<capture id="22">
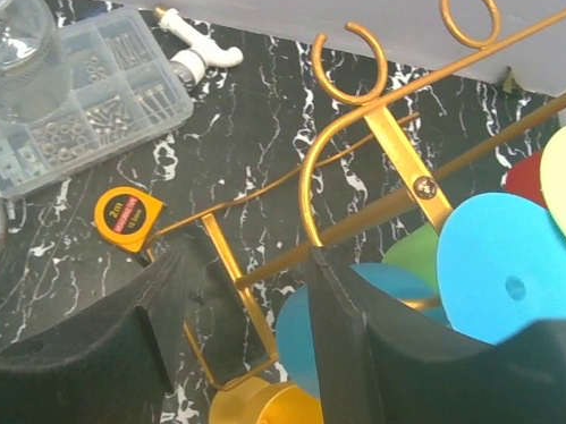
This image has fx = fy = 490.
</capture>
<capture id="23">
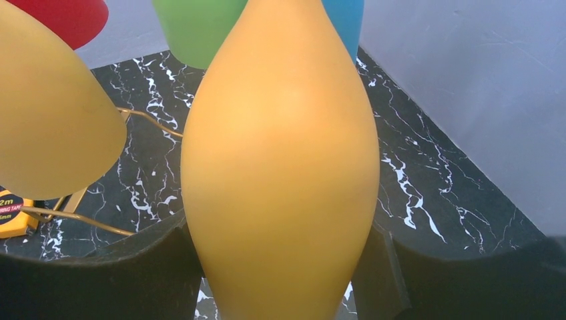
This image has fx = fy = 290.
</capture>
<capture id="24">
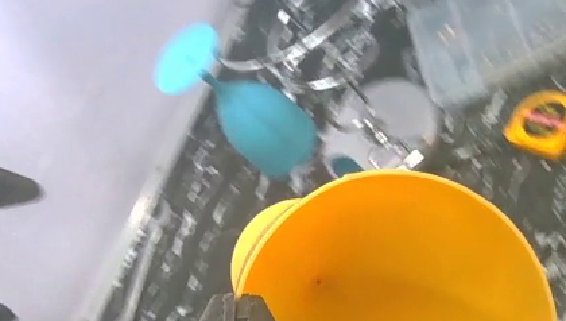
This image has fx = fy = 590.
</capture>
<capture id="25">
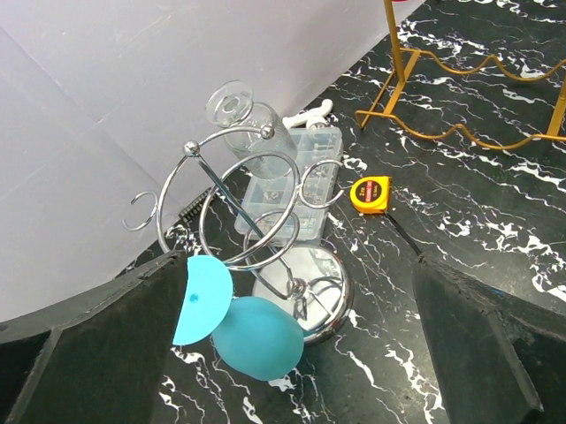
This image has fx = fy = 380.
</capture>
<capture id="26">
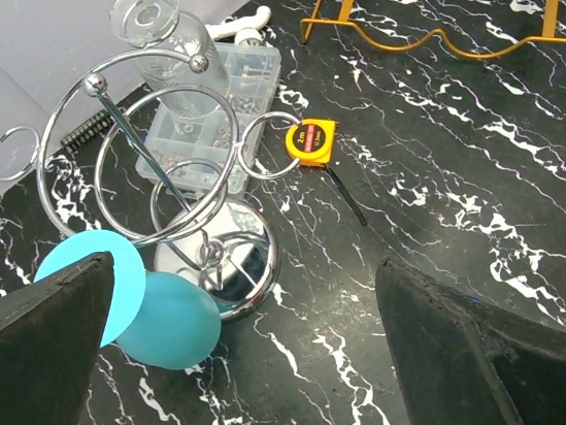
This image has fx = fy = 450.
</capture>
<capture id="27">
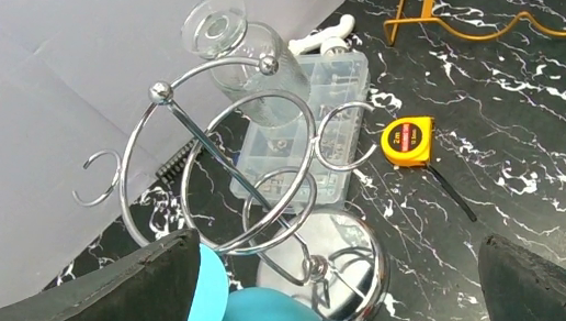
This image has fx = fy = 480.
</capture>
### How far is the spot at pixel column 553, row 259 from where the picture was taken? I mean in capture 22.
About 200 mm.

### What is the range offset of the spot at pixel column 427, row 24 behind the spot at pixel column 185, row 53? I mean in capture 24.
The gap is 130 mm.

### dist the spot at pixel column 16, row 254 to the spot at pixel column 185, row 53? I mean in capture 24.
Estimated: 482 mm.

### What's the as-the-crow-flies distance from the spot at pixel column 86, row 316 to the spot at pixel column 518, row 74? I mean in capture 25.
About 713 mm apart.

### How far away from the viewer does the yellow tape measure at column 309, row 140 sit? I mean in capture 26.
535 mm.

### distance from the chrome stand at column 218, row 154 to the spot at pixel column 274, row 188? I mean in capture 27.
My estimate is 216 mm.

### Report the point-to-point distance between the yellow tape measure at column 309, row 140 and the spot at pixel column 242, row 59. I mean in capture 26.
Around 144 mm.

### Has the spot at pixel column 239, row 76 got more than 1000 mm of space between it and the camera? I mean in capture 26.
no

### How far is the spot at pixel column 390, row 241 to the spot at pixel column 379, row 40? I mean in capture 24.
Around 610 mm.

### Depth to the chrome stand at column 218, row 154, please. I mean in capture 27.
Around 341 mm.

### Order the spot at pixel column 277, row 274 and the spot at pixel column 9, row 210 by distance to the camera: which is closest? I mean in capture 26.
The spot at pixel column 277, row 274.

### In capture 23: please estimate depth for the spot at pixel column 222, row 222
Estimated at 79 mm.

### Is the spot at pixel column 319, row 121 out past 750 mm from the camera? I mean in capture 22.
no

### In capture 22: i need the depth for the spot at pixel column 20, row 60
Roughly 270 mm.

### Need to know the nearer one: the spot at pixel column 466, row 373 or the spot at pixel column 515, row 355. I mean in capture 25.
That would be the spot at pixel column 515, row 355.

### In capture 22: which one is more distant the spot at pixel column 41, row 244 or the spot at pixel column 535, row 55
Looks like the spot at pixel column 535, row 55.

